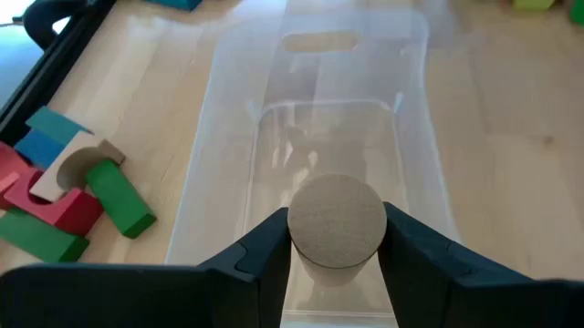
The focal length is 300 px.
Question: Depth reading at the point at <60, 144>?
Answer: around 268 millimetres

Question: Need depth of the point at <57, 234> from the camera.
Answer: around 222 millimetres

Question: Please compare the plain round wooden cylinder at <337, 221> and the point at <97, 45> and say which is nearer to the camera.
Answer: the plain round wooden cylinder at <337, 221>

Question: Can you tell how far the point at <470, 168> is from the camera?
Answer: around 223 millimetres

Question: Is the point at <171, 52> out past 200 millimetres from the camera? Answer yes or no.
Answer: yes

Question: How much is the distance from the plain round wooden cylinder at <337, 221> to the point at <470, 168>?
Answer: around 184 millimetres

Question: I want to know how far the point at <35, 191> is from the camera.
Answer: around 225 millimetres

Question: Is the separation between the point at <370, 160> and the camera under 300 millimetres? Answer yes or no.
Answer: yes

